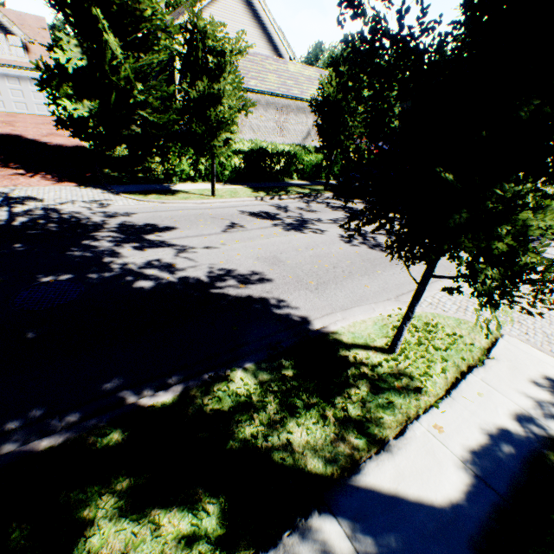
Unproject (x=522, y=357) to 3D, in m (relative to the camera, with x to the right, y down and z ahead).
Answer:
(4.67, 1.52, 5.27)

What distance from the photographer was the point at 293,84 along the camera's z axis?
776 inches

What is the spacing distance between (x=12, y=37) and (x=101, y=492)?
44.9m

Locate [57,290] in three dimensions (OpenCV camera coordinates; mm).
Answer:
(-4484, 274, 5660)

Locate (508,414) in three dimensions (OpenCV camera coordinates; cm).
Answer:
(343, 203, 411)

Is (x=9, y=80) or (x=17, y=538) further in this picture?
(x=9, y=80)

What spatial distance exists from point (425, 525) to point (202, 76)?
12601 mm

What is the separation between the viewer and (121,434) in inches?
128

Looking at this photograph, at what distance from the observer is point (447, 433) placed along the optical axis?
3742 mm

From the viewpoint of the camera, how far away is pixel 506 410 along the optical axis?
4.16m

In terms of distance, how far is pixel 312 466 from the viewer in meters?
3.19

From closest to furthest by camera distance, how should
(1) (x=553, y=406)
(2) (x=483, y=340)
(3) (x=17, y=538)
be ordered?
(3) (x=17, y=538) → (1) (x=553, y=406) → (2) (x=483, y=340)

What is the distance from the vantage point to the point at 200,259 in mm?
7504

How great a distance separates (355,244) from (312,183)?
10.00 metres

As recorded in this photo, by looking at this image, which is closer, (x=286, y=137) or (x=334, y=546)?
(x=334, y=546)

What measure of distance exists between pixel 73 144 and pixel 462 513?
74.4ft

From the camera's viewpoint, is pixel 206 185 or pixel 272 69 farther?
pixel 272 69

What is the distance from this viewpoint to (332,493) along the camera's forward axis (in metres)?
2.98

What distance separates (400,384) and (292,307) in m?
2.55

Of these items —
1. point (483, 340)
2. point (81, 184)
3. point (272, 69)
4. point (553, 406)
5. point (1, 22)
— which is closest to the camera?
point (553, 406)

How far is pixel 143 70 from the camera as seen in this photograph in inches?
467

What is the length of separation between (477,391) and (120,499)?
504 centimetres

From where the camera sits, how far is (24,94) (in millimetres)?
24094
